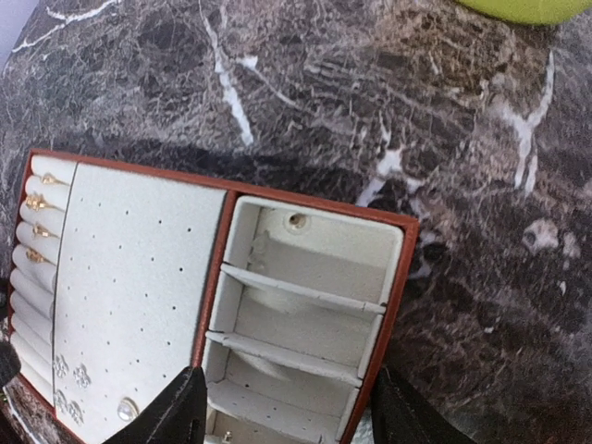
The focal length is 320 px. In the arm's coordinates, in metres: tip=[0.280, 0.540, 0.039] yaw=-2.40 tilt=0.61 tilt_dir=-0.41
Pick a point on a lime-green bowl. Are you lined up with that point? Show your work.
Lime-green bowl: pixel (523, 11)
Where the gripper would land if it went straight down: (293, 377)
Gap right in the picture ≈ 0.094 m
Gap up in the picture ≈ 0.128 m
Picture right, in the arm's axes = (cos(yaw), sin(yaw)) = (cos(-2.40), sin(-2.40)) = (-0.737, -0.675)
Picture up, in the arm's axes = (-sin(yaw), cos(yaw)) = (0.675, -0.737)
Move = gap right × picture right + gap up × picture up = 0.094 × (-0.737, -0.675) + 0.128 × (0.675, -0.737) = (0.017, -0.158) m
Target = tip + move = (0.280, 0.540) + (0.017, -0.158) = (0.297, 0.382) m
Length of the move = √(0.017² + (-0.158)²) = 0.159 m
Lined up (within 0.02 m)? 0.159 ≥ 0.02, so no
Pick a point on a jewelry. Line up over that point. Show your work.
Jewelry: pixel (35, 203)
Where the gripper would land if it went straight down: (293, 377)
Gap right in the picture ≈ -0.151 m
Gap up in the picture ≈ 0.069 m
Picture right, in the arm's axes = (cos(yaw), sin(yaw)) = (cos(-2.40), sin(-2.40)) = (-0.737, -0.675)
Picture up, in the arm's axes = (-sin(yaw), cos(yaw)) = (0.675, -0.737)
Move = gap right × picture right + gap up × picture up = -0.151 × (-0.737, -0.675) + 0.069 × (0.675, -0.737) = (0.158, 0.051) m
Target = tip + move = (0.280, 0.540) + (0.158, 0.051) = (0.438, 0.591) m
Length of the move = √(0.158² + 0.051²) = 0.166 m
Lined up before the move (within 0.02 m)? 0.166 ≥ 0.02, so no
